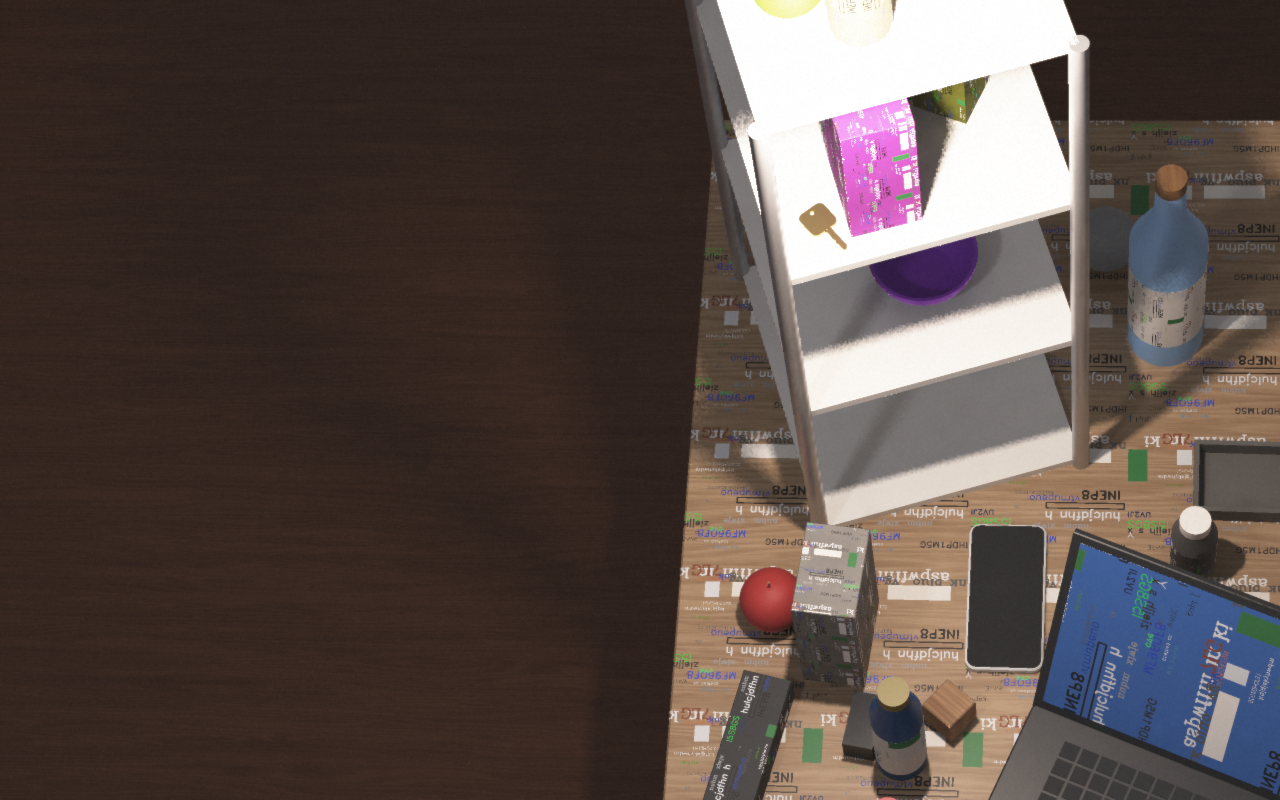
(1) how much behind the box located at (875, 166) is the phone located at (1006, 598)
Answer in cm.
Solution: 45
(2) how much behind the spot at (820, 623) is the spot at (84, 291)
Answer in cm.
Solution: 145
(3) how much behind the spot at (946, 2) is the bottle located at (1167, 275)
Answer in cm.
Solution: 50
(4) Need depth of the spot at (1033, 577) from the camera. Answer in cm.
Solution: 337
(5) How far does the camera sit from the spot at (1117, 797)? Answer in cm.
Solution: 325
